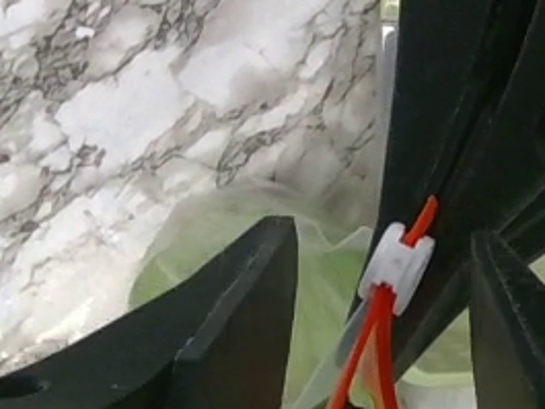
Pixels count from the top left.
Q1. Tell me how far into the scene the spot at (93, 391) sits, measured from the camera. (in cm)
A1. 7.7 cm.

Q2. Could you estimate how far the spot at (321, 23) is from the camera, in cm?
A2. 39.8 cm.

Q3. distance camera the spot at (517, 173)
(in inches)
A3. 5.5 in.

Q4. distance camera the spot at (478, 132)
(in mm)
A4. 146 mm.

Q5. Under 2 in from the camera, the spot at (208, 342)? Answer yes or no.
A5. No.

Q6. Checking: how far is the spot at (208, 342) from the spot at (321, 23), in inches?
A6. 12.8 in.

